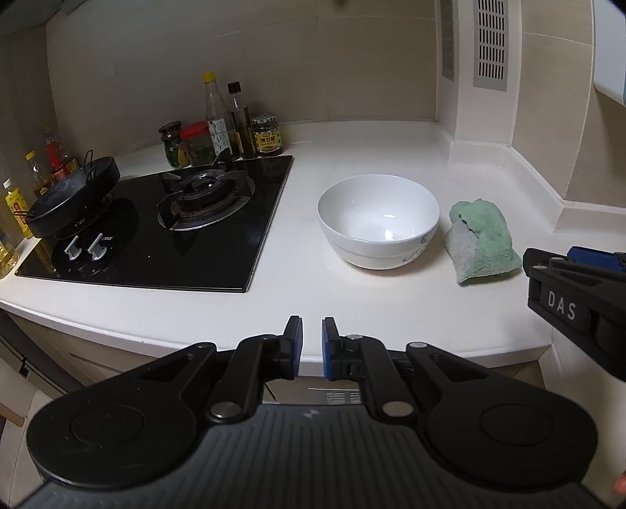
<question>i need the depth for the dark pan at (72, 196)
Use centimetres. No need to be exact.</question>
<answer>Around 44 cm.</answer>
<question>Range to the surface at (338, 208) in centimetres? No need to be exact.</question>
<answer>Around 41 cm.</answer>
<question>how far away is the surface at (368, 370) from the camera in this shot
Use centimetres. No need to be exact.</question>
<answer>Around 8 cm.</answer>
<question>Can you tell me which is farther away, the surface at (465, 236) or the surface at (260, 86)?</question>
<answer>The surface at (260, 86).</answer>
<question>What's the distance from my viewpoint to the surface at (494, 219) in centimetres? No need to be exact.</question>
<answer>Around 36 cm.</answer>
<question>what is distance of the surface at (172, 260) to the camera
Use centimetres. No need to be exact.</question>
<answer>Around 42 cm.</answer>
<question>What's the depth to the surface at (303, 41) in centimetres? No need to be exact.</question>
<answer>Around 53 cm.</answer>
